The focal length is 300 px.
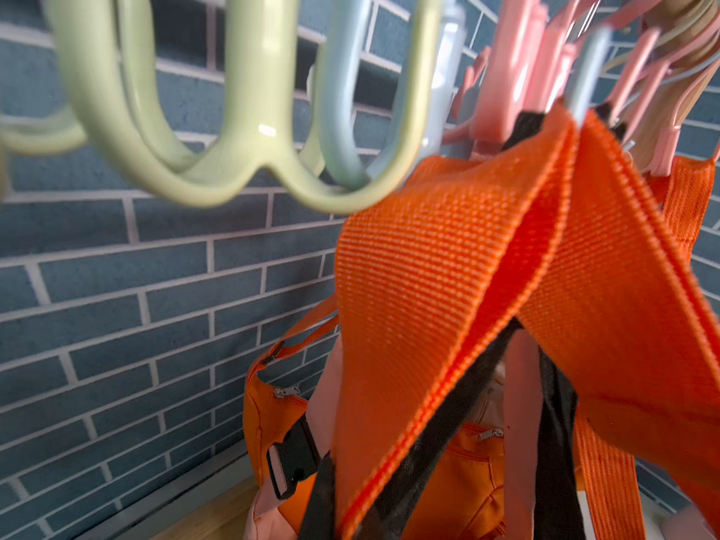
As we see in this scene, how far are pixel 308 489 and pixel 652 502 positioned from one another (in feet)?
2.280

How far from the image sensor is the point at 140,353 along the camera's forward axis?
0.946ft

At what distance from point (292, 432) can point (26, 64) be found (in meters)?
0.287

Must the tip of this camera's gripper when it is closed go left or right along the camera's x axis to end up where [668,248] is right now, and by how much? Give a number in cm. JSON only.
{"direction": "right", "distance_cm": 7.0}

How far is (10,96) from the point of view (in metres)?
0.163

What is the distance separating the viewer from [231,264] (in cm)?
31.5

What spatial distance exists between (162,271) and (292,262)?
14.6 cm

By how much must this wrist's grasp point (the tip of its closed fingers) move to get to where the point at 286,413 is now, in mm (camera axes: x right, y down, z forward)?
(-68, 80, 202)

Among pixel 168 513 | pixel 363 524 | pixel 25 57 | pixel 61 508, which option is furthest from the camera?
pixel 168 513

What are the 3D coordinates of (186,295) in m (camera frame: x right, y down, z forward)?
(-0.178, 0.025, 0.295)

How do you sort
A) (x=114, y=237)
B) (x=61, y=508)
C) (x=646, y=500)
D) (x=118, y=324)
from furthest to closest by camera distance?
1. (x=646, y=500)
2. (x=61, y=508)
3. (x=118, y=324)
4. (x=114, y=237)

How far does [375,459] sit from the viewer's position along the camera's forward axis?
0.066 m

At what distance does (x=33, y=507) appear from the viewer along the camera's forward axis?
0.917 ft

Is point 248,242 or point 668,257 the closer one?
point 668,257

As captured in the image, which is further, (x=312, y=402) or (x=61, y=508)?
(x=61, y=508)

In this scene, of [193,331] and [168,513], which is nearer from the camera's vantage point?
[193,331]

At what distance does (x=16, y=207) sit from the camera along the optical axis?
18.3cm

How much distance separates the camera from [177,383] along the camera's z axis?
0.339 meters

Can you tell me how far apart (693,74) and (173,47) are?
39.6 cm

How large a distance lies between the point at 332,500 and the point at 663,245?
0.089 meters

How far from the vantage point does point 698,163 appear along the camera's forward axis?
0.285 m

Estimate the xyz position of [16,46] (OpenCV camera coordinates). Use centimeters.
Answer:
(-18.7, -11.4, 15.9)

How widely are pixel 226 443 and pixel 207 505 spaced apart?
0.404ft

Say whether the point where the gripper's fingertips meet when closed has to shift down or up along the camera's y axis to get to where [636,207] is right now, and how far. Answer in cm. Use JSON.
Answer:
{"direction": "up", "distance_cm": 6.8}

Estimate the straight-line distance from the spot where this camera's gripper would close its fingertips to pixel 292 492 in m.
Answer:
0.189

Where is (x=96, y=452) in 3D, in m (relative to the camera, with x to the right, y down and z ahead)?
(-0.294, 0.189, 0.305)

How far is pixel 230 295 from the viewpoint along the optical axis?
334 mm
